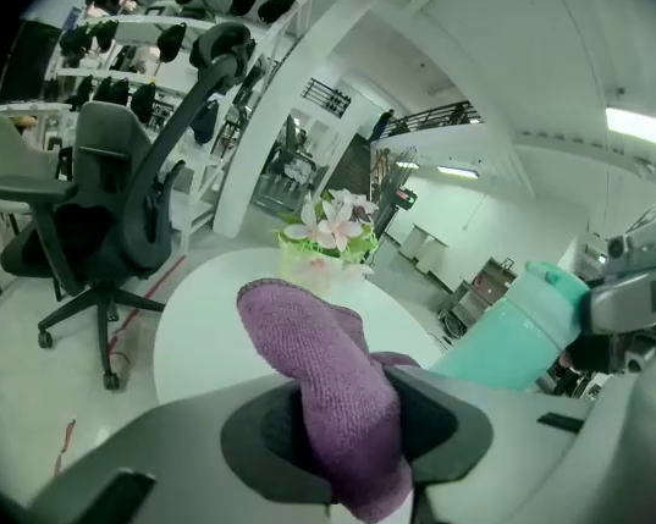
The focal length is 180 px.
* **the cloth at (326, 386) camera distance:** 0.06 m
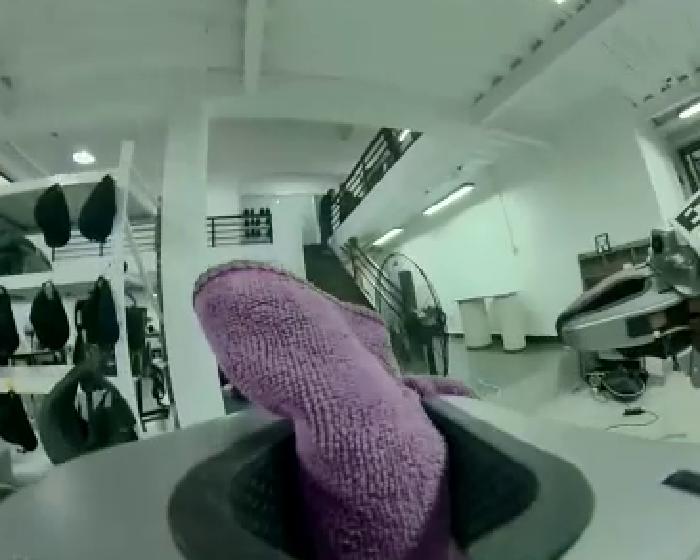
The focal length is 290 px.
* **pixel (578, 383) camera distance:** 2.37 m
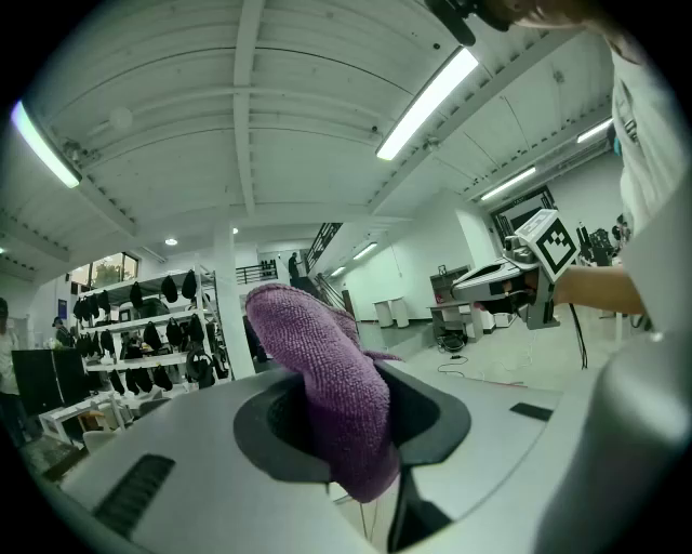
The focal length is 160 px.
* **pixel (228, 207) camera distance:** 1.96 m
